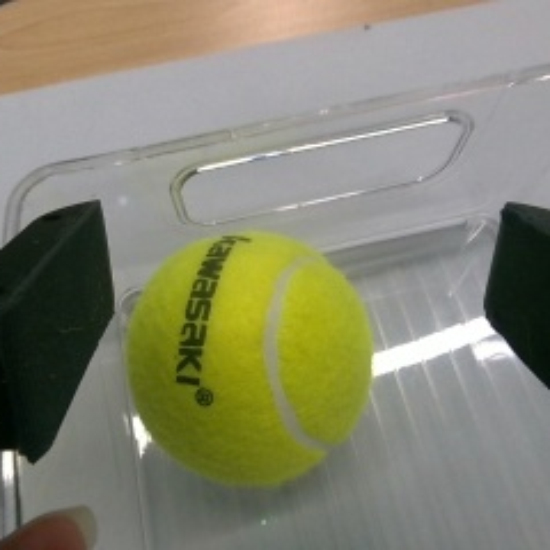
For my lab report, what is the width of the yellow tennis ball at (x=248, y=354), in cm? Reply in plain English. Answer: The yellow tennis ball at (x=248, y=354) is approximately 6.1 cm in width.
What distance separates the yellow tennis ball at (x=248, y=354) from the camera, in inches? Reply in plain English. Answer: The yellow tennis ball at (x=248, y=354) sits 4.4 in from the camera.
